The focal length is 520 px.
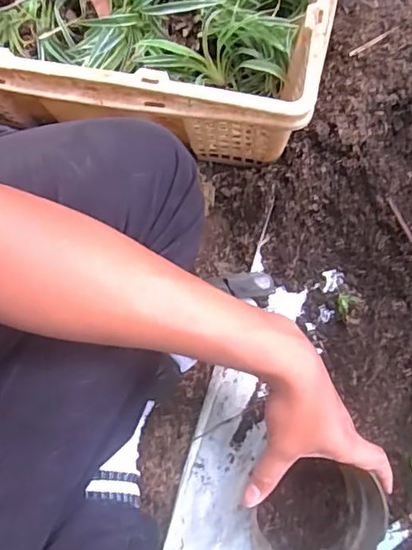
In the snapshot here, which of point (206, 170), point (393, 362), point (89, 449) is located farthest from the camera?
point (206, 170)

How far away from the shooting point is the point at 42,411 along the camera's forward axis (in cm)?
42.9

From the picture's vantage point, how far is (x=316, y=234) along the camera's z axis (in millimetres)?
627

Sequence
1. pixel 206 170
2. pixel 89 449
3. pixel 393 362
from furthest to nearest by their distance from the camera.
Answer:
pixel 206 170, pixel 393 362, pixel 89 449

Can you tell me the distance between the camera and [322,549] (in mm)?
530

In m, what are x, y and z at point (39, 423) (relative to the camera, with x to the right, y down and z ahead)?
(-0.128, 0.112, 0.429)

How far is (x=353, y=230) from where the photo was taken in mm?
608

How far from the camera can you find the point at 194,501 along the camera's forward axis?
1.905 feet

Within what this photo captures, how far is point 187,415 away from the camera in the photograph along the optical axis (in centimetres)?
59.8

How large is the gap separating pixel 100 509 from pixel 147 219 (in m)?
0.255

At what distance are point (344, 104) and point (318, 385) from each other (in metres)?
0.335

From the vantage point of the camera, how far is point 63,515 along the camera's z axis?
465 mm

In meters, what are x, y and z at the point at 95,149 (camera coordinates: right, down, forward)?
(-0.088, -0.101, 0.412)

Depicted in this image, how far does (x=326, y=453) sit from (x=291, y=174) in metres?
0.309

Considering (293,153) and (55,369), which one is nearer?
(55,369)

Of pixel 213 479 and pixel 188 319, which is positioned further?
pixel 213 479

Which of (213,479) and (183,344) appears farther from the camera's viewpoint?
(213,479)

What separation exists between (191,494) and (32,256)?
1.160 feet

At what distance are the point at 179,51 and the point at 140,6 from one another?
0.226ft

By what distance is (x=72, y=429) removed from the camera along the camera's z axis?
1.450 ft

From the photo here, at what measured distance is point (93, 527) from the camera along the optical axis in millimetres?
471

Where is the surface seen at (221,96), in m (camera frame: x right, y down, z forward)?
(0.015, -0.168, 0.475)

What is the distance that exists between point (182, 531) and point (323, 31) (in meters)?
0.531
